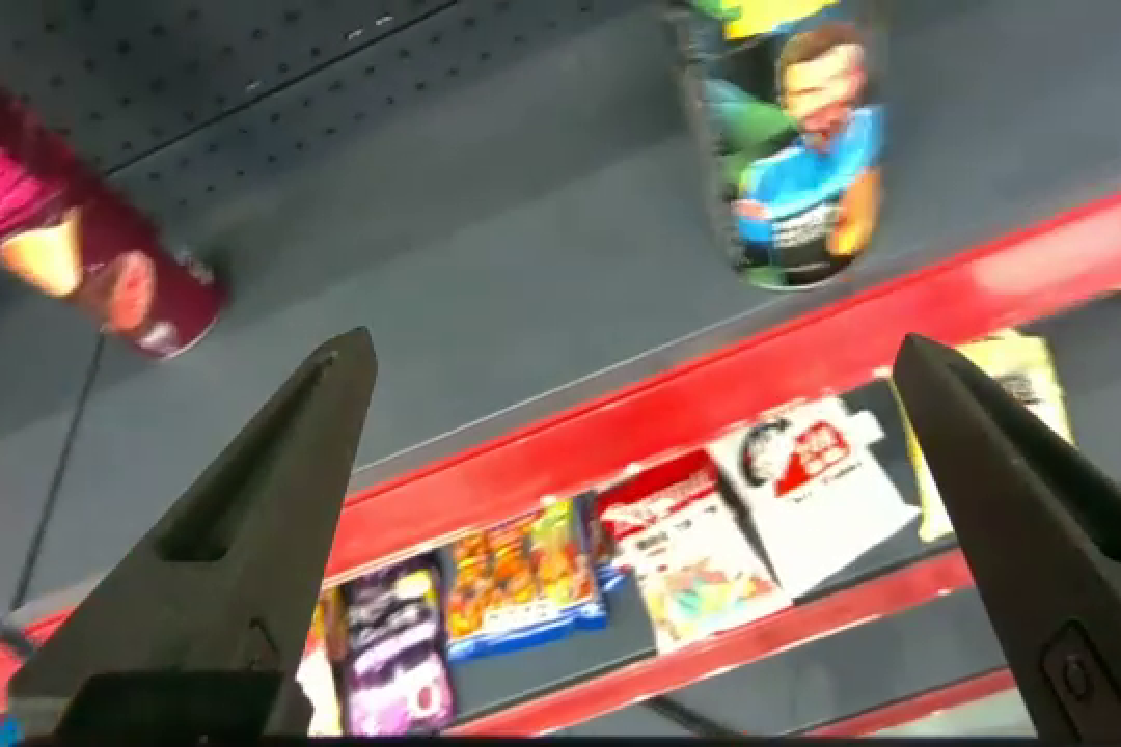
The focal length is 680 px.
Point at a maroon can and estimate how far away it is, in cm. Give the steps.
Location: (19, 200)
Edge pixels: (0, 264), (82, 165)
Span in pixels = √((82 - 0)² + (264 - 165)²) = 129 px
Real span ≈ 6.8 cm
Distance from the camera = focal length × real span / span in pixels = 680 × 6.8 / 129 = 35.8 cm
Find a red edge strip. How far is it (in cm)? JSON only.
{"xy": [1043, 268], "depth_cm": 27.2}
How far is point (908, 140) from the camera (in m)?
0.31
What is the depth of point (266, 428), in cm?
9.7
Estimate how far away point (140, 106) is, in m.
0.45
